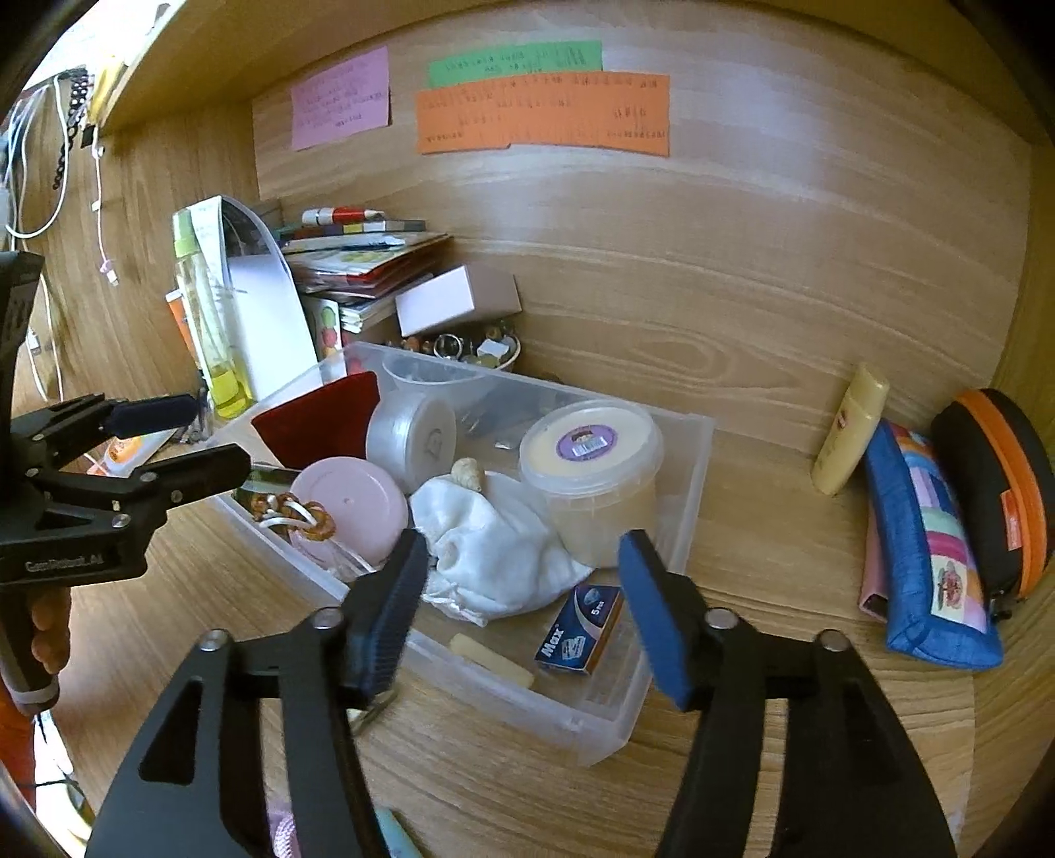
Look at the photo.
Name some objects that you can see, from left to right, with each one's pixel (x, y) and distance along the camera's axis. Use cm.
- yellow bottle: [206, 328], 29.2 cm
- dark red pouch: [332, 419], 21.8 cm
- pink round lid: [368, 510], 18.3 cm
- round plastic container: [411, 435], 22.0 cm
- light pink box: [473, 291], 26.6 cm
- white cloth pouch: [498, 553], 17.2 cm
- dark blue small box: [575, 641], 16.5 cm
- clear plastic bin: [592, 717], 9.0 cm
- round plastic container: [595, 464], 17.5 cm
- yellow bottle: [858, 414], 20.6 cm

